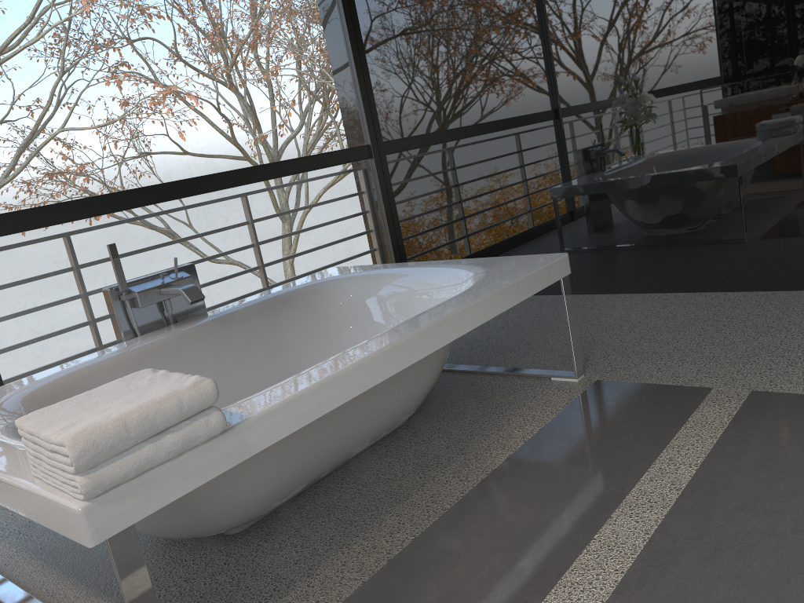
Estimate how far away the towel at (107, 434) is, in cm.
146.5
